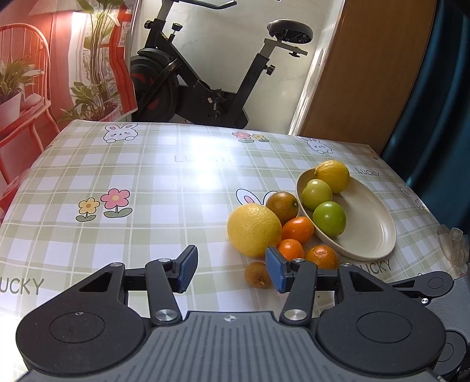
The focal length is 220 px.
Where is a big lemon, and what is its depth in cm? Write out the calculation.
Pixel: (253, 227)
Edge pixels: (232, 245), (273, 213)
Apparent size = sqrt((273 - 232)**2 + (245 - 213)**2) = 52 px
True size ~ 5.3 cm
Distance = focal length * true size / apparent size = 220 * 5.3 / 52 = 22.4 cm
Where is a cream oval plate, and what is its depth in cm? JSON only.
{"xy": [369, 235], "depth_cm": 29.5}
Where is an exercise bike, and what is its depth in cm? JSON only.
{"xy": [157, 65], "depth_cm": 92.8}
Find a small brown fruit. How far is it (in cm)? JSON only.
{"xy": [257, 276], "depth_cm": 20.0}
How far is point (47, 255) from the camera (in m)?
0.176
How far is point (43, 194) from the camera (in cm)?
23.1
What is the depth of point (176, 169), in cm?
32.8
